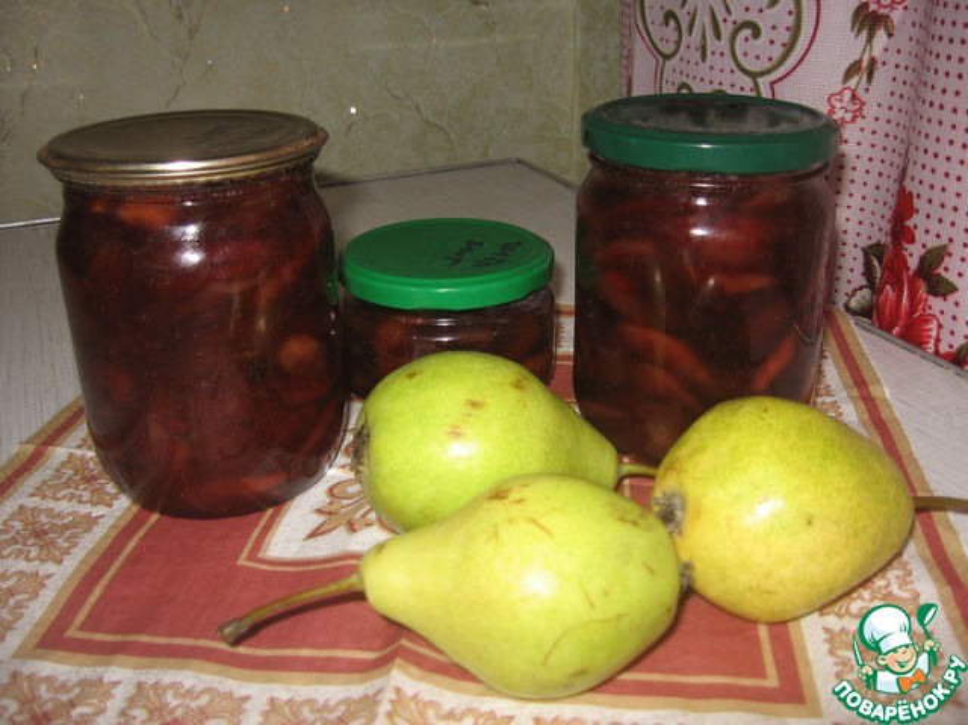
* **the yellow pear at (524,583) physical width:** 2.3 inches.
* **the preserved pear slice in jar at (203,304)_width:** 3.3 inches.
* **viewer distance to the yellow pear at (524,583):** 14.4 inches.
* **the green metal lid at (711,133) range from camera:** 16.8 inches.
